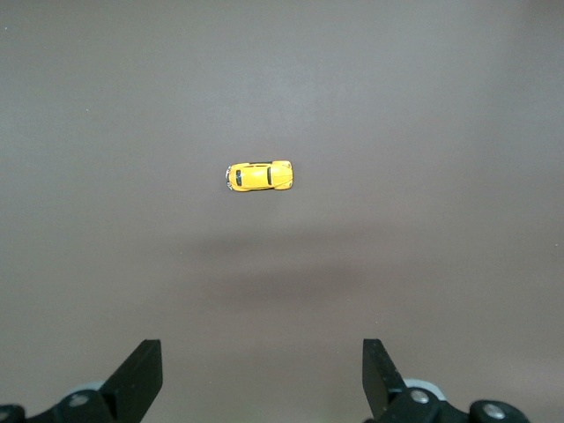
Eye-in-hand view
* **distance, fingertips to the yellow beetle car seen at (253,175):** 41.2 cm
